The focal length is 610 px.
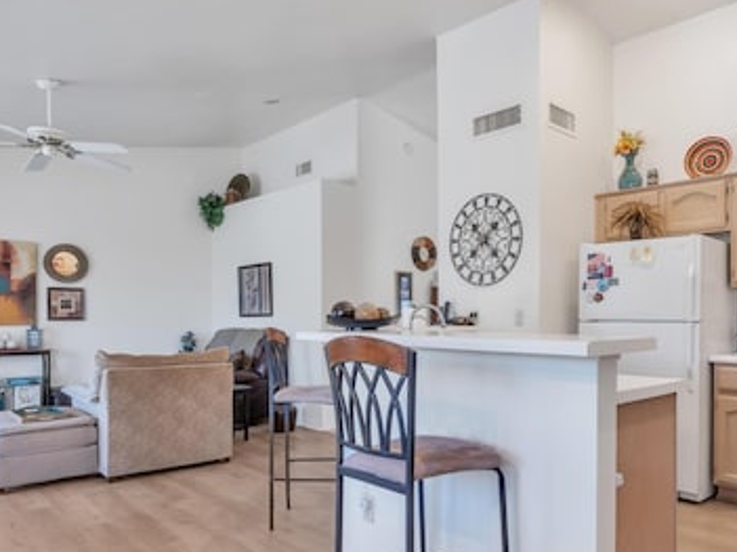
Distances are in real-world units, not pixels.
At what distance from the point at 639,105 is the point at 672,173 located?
0.61 meters

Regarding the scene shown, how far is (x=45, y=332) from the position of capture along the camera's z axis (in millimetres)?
7248

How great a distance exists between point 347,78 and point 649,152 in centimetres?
271

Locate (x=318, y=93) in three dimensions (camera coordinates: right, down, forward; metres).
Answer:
(-0.45, -1.74, 6.04)

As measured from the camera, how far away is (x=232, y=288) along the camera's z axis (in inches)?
305

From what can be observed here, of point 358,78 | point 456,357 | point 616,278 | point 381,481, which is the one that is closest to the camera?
point 381,481

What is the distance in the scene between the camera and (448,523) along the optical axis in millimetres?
2185

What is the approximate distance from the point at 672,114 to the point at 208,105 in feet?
13.8

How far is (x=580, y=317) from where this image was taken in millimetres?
3962

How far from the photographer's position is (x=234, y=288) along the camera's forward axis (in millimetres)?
7707

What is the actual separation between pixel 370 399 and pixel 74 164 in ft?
22.3

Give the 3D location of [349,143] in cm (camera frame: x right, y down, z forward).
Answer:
(-16, -137, 650)

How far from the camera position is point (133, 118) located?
6.38m

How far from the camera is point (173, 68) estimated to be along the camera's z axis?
5.05 metres

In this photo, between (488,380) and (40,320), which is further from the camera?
(40,320)

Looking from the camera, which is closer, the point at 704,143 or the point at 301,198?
the point at 704,143

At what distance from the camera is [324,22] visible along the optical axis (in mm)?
4390

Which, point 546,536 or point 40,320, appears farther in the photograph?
point 40,320

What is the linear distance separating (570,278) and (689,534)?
181 cm

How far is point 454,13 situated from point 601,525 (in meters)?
3.66

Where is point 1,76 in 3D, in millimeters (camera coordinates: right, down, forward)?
(-2663, -1450, 4872)

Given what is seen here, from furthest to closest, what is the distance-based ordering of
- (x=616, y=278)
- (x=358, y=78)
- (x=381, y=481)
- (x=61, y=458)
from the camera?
(x=358, y=78)
(x=61, y=458)
(x=616, y=278)
(x=381, y=481)

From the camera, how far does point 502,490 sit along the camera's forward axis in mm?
1908
